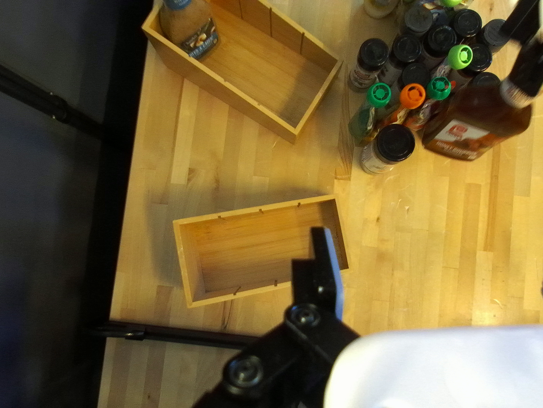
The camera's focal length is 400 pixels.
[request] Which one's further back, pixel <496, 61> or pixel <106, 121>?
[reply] pixel <106, 121>
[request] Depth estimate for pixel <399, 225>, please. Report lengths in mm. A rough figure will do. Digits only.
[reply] 676
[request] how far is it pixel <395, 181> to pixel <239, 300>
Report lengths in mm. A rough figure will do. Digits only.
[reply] 336
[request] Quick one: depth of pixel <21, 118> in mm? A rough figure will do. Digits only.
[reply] 649
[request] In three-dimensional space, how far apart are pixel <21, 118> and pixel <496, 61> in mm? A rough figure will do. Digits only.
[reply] 809
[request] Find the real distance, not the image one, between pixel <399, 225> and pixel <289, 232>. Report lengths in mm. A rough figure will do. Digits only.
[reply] 189
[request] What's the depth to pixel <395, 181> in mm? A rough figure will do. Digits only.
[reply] 683
